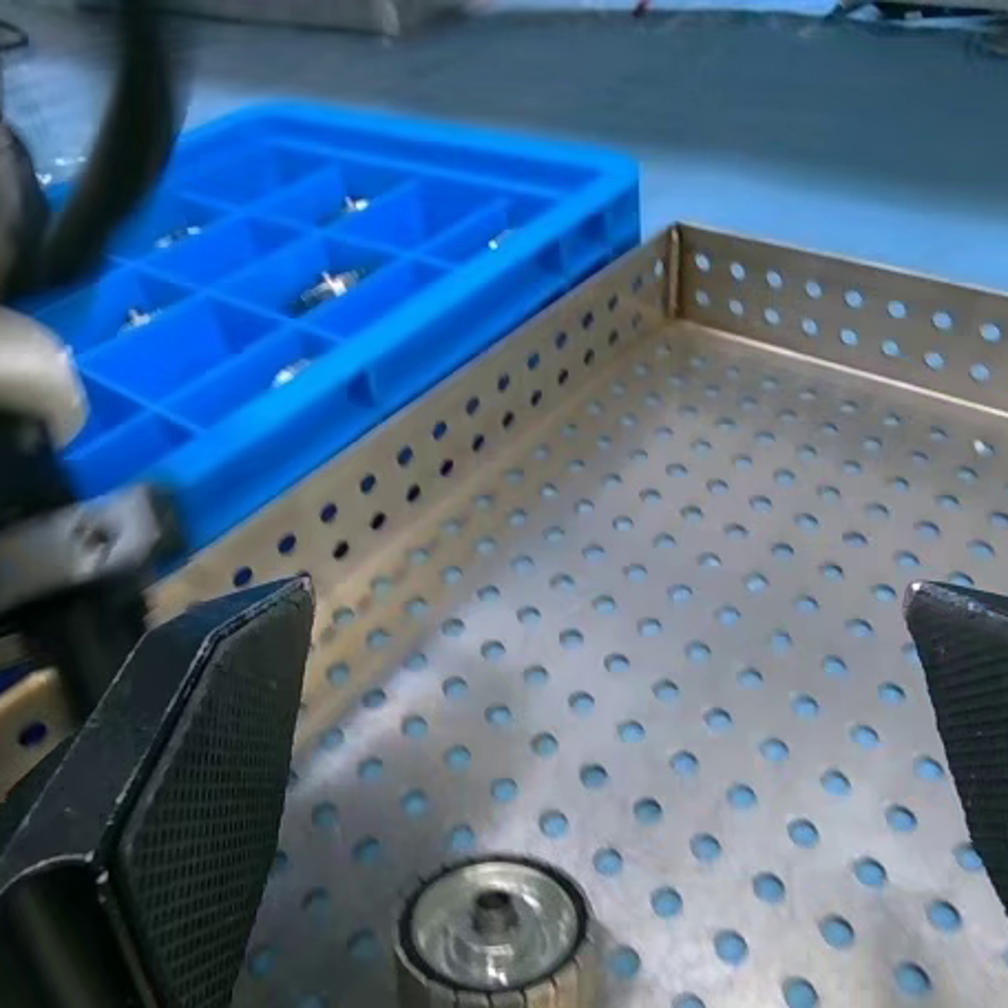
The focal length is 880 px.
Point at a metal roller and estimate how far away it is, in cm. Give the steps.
Pixel: (496, 945)
Edge pixels: (396, 958), (595, 958)
Size in pixels = 595 - 396 = 199 px
Physical size ≈ 3.4 cm
Distance from the camera = focal length * physical size / size in pixels = 880 * 3.4 / 199 = 15.0 cm
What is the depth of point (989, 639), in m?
0.086
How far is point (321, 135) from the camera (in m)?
0.408
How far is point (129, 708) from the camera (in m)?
0.068
